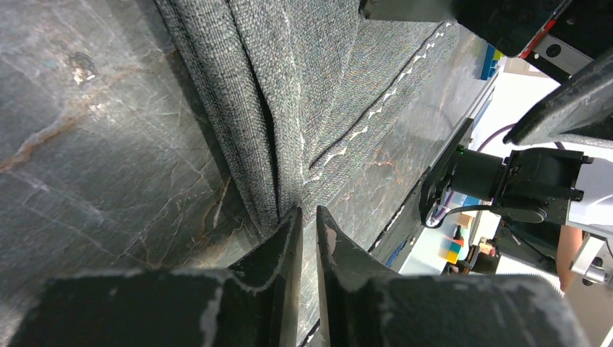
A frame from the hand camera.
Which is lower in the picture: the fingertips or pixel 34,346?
Pixel 34,346.
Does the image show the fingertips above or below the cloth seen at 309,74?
Below.
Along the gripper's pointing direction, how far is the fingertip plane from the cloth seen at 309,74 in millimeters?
Roughly 28mm.
